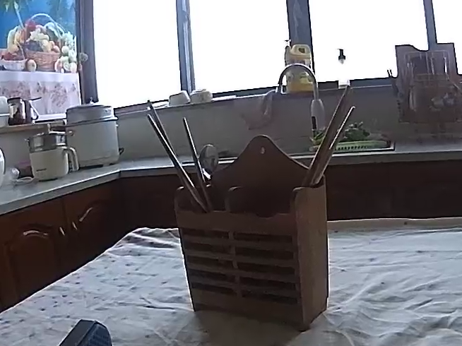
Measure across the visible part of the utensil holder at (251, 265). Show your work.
Physical size: about 15.4 cm
Edges: (184, 261), (327, 255)
Size in pixels = sqrt((327 - 184)^2 + (261 - 255)^2) = 143 px
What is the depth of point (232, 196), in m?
0.419
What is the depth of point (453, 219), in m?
0.697
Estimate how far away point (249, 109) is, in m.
2.040
